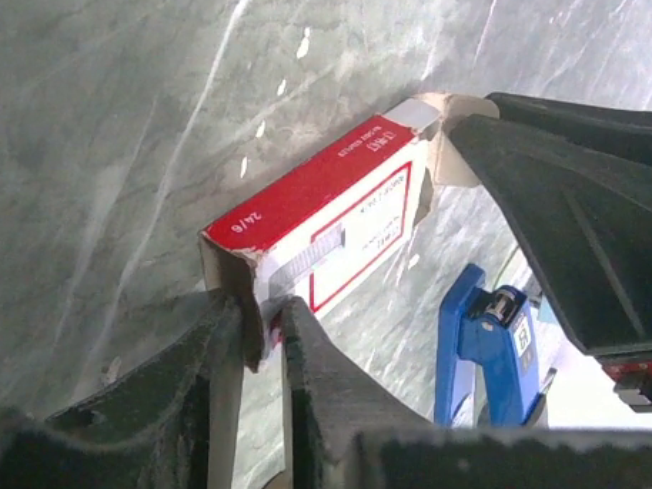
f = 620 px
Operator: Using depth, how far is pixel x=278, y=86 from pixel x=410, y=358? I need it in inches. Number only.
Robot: 7.5
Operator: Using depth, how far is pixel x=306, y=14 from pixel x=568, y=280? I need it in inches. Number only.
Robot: 4.5
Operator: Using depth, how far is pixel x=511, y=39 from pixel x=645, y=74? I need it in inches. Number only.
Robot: 13.4
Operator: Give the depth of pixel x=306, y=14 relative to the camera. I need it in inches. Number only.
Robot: 5.2
